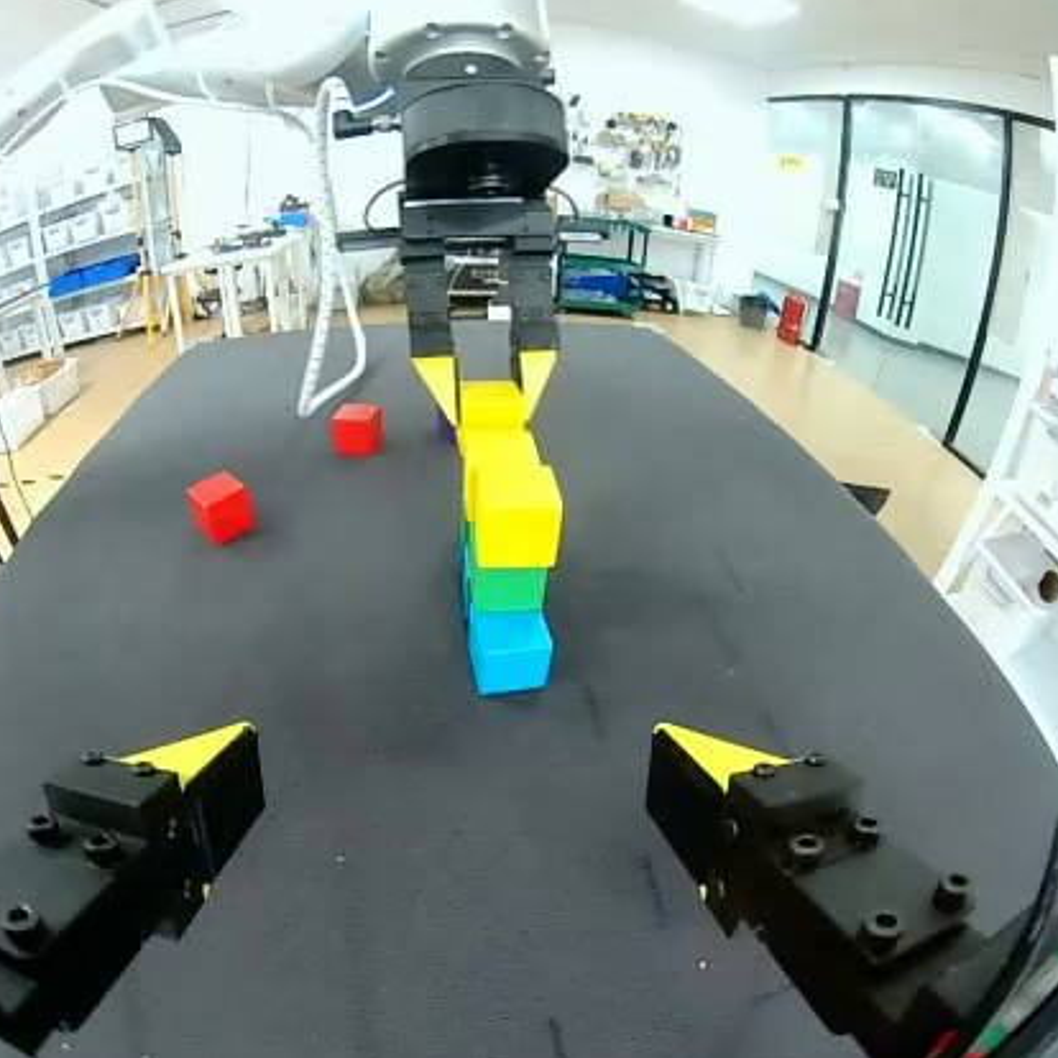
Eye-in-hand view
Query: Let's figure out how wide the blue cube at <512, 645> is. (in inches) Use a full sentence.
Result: To fit around the blue cube at <512, 645>, the fingers should spread 1.3 inches.
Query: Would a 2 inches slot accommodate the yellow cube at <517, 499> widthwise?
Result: Yep
